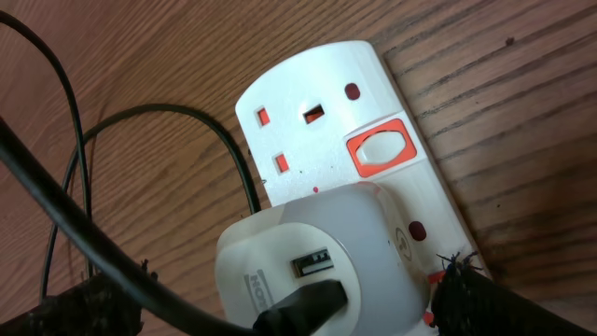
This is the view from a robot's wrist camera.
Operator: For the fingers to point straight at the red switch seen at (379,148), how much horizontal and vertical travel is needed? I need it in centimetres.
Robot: Move 3.0 cm to the right and 3.1 cm up to align with the red switch seen at (379,148).
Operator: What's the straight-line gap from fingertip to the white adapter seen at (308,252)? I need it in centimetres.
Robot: 1.5 cm, roughly.
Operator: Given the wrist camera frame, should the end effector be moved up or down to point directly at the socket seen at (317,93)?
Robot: In the picture, up.
